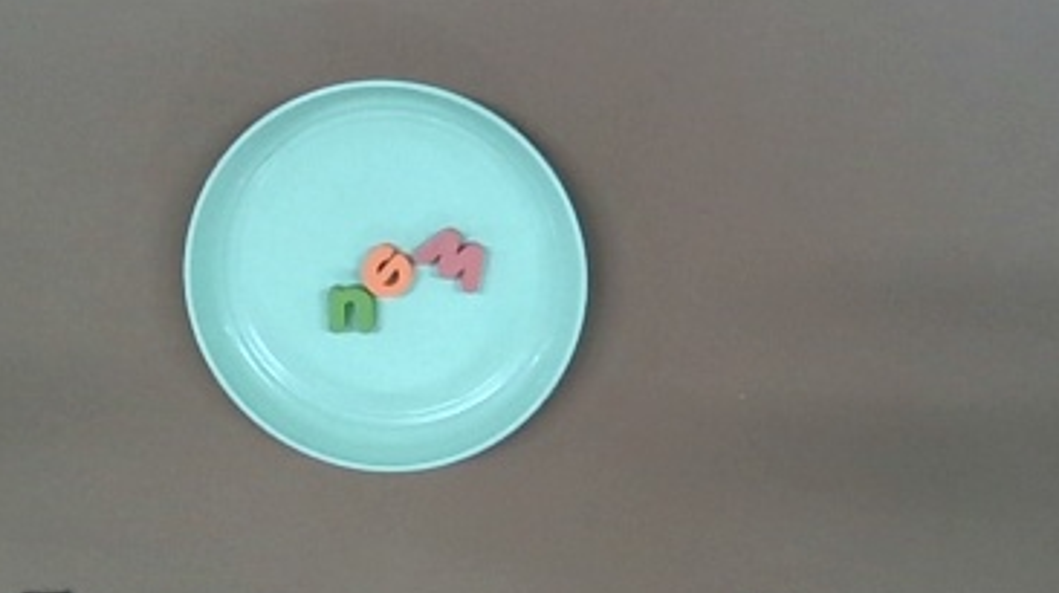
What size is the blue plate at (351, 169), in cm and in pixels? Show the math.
True size ≈ 19.9 cm
Edges: (186, 276), (585, 276)
Size in the image = 585 - 186 = 399 px
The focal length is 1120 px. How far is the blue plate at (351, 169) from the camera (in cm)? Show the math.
Distance = focal length * true size / size in the image = 1120 * 19.9 / 399 = 55.9 cm
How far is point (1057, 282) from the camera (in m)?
0.56
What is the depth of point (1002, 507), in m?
0.59
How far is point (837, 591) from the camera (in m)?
0.60
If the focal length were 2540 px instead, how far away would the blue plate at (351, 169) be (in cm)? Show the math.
Distance = focal length * true size / size in the image = 2540 * 19.9 / 399 = 126.7 cm
